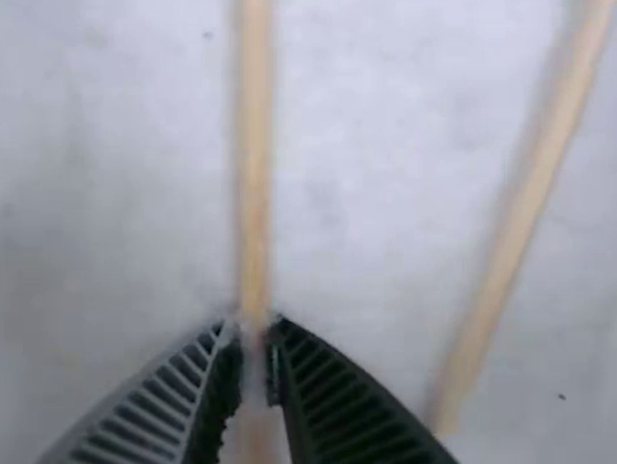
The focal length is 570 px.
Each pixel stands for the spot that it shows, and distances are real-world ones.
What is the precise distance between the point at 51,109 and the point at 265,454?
0.095 m

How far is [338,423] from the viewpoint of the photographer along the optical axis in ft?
0.326

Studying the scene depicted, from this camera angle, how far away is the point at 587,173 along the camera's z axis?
0.119 meters

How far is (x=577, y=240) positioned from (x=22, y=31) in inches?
4.90

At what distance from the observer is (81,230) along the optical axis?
0.130m

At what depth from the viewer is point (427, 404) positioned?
0.446 feet

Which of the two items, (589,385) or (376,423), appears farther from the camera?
(589,385)

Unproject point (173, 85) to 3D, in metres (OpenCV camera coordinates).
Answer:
(-0.028, -0.031, 0.119)

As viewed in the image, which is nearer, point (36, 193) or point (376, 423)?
point (376, 423)

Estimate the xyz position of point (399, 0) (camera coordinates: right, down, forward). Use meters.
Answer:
(0.018, -0.045, 0.113)

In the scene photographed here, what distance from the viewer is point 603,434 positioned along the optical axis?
13.5 centimetres

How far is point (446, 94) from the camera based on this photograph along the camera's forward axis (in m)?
0.117

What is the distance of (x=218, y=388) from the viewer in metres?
0.109

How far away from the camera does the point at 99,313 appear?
135 millimetres

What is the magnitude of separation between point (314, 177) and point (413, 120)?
24 millimetres

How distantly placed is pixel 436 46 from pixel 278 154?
3.8 centimetres

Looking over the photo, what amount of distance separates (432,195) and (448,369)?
0.041 m

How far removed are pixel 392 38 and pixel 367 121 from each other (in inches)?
0.66

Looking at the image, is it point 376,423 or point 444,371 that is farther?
point 444,371

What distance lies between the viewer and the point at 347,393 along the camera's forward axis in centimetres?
10.6

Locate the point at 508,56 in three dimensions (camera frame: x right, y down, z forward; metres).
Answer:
(0.039, -0.034, 0.114)
